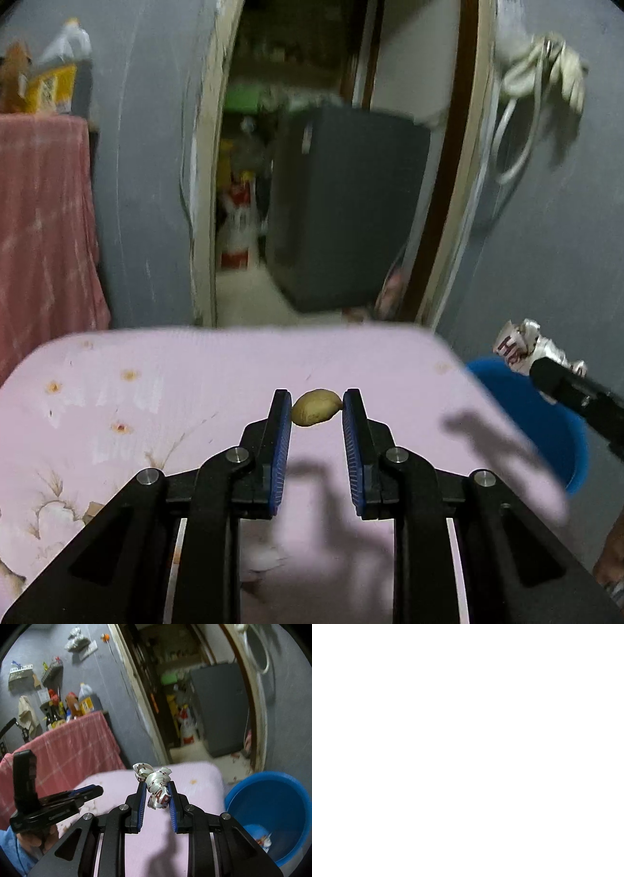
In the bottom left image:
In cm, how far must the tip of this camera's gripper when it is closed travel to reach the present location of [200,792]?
10.2

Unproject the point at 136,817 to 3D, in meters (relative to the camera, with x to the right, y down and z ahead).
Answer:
(-0.012, 0.041, 0.069)

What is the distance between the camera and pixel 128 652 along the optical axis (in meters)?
0.53

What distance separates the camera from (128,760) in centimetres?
83.3

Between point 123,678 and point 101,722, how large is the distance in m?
0.29

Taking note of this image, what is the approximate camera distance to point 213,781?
21.1 cm

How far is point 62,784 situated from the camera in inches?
13.75

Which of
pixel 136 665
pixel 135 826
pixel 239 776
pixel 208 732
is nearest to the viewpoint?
pixel 135 826

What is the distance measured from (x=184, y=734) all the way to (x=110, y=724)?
3.527ft

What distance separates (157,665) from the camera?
149.4 centimetres

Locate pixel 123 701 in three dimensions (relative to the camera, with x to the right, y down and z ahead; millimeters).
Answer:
(-189, -315, 649)

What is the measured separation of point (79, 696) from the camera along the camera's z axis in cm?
60.7

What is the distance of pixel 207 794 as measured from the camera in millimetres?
181

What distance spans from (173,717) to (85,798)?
4.970 ft

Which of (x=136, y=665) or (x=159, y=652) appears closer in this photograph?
(x=136, y=665)

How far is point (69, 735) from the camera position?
0.41 meters

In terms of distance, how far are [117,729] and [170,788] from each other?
2.320 ft

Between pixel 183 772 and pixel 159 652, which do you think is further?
pixel 159 652

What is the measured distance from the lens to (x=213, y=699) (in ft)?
2.72

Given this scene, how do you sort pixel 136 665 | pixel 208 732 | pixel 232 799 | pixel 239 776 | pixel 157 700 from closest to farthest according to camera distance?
pixel 232 799
pixel 136 665
pixel 239 776
pixel 208 732
pixel 157 700

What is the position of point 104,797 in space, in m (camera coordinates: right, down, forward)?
(-0.131, 0.114, 0.277)

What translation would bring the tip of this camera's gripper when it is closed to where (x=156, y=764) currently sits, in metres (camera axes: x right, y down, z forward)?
(0.010, 0.035, 0.675)

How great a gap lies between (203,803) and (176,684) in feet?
5.23

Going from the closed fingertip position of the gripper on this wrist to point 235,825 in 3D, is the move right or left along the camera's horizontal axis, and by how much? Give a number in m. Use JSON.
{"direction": "right", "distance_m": 0.049}

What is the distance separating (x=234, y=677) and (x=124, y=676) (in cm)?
89.2

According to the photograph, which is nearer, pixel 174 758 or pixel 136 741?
pixel 136 741

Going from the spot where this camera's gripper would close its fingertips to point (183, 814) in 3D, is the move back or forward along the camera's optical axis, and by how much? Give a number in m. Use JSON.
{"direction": "back", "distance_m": 0.056}
